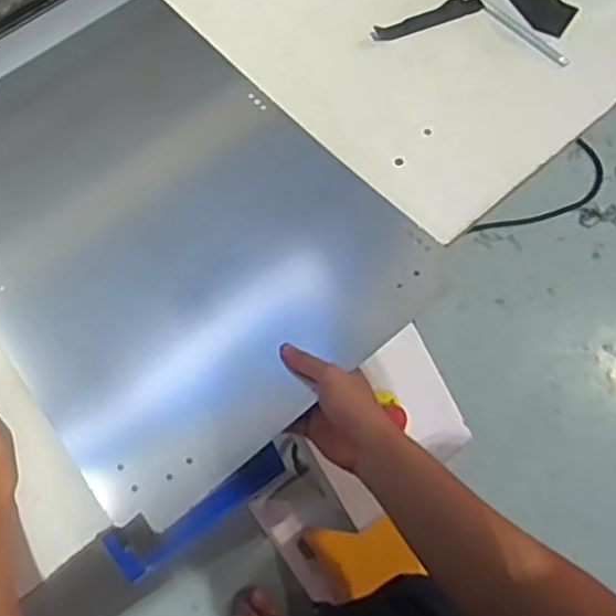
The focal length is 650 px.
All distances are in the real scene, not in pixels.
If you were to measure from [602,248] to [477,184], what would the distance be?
1164 mm

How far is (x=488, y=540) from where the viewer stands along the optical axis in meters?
0.56

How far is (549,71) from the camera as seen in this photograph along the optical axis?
0.83 meters

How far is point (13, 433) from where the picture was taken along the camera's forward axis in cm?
62.6

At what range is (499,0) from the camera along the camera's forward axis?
2.819ft

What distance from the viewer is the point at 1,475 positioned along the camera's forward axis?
57.6 centimetres

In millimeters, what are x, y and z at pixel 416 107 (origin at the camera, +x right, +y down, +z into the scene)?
(125, -243, 797)

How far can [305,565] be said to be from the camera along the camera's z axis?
1.48 metres

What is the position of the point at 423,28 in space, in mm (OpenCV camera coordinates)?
(142, -354, 826)

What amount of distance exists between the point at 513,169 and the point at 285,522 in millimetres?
957

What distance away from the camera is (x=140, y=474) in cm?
61.4

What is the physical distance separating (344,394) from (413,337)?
307 millimetres

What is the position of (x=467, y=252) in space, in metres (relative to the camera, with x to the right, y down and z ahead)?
(0.375, -0.154, 1.745)

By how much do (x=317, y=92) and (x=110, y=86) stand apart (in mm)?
303

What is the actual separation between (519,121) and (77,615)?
3.994ft

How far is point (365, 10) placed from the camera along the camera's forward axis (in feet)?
2.75

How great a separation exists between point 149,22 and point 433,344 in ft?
3.50

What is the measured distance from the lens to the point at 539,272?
5.812ft
